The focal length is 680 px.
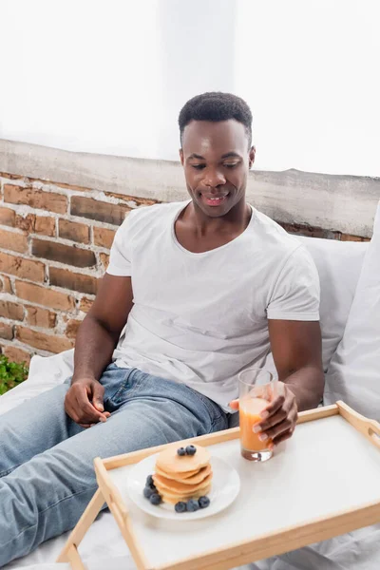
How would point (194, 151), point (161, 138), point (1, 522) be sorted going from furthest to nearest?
point (161, 138) > point (194, 151) > point (1, 522)

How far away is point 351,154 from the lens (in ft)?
5.71

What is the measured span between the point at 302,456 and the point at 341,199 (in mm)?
831

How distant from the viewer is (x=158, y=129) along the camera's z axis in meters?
2.06

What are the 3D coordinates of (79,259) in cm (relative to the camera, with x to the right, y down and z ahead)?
(-38, -9, 237)

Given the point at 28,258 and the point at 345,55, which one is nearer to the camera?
the point at 345,55

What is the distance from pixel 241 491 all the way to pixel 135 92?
1380 mm

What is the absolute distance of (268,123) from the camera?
1.84 m

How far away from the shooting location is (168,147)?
2055 mm

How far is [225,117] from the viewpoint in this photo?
158 cm

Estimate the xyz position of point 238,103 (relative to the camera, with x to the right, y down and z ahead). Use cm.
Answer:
(12, -43, 163)

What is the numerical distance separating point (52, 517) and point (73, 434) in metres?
0.34

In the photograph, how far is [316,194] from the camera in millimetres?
1815

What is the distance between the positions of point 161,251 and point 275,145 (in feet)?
1.50

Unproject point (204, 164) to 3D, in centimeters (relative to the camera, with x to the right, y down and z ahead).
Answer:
(3, -28, 158)

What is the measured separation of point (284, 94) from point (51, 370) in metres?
0.96

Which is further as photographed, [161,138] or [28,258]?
[28,258]

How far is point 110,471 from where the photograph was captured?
1.11 metres

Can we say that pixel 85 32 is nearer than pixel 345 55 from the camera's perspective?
No

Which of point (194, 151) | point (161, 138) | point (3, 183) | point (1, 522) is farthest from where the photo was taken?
point (3, 183)

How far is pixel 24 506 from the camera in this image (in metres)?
1.21

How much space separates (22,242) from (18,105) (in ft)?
1.60

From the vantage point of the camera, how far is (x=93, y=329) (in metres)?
1.77
